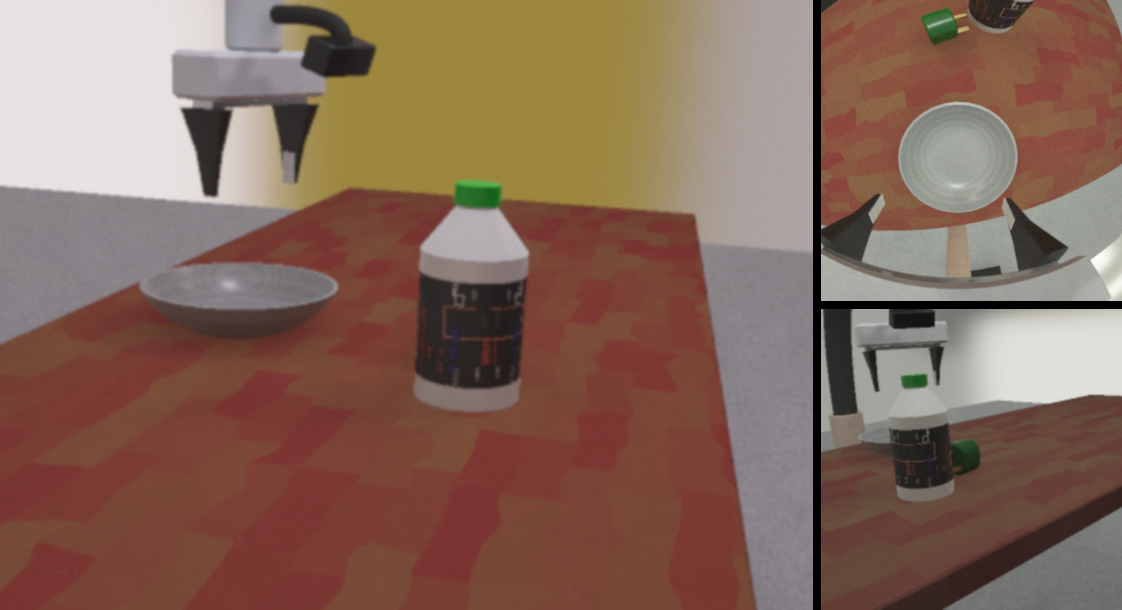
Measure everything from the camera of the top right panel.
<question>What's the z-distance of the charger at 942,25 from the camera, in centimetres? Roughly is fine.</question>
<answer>12 centimetres</answer>
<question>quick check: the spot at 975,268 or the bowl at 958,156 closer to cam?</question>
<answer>The bowl at 958,156</answer>
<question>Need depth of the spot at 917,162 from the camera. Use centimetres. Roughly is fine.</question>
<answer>19 centimetres</answer>
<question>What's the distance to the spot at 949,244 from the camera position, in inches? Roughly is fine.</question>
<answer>19 inches</answer>
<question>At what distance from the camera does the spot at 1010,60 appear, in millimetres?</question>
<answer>175 millimetres</answer>
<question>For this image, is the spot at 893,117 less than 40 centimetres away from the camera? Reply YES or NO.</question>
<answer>YES</answer>
